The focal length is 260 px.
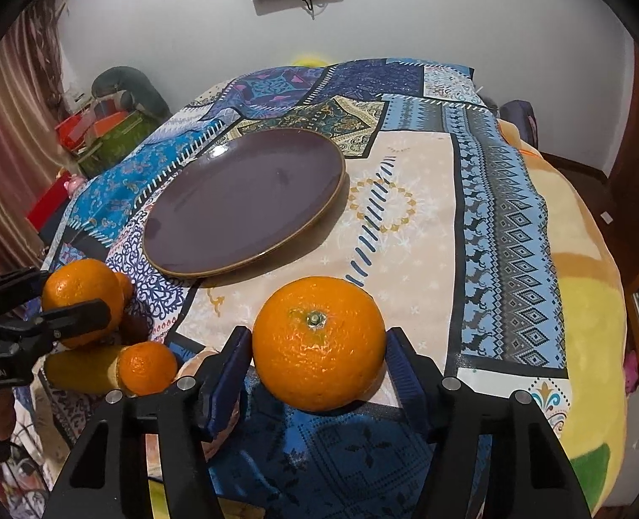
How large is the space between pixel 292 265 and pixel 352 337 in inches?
3.30

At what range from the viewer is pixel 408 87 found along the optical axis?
362mm

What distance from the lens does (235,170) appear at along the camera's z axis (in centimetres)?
25.1

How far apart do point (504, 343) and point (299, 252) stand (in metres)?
0.143

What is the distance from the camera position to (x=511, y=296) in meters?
0.133

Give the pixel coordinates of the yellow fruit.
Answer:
(79,371)

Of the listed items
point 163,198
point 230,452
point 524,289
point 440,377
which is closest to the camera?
point 440,377

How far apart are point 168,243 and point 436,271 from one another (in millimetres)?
208

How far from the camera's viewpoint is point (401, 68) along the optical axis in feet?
1.300

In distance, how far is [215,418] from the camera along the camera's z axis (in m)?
0.062

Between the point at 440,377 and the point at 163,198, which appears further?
the point at 163,198

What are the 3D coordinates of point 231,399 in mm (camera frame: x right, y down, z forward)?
(-31, 49, 78)

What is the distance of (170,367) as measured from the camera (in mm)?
118

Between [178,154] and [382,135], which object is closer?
[382,135]

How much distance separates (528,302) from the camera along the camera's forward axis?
127 mm

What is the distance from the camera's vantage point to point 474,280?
0.145 metres

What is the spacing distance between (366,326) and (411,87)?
440 millimetres

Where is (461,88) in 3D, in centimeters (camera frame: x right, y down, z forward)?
(24.7, -29.9, 33.2)
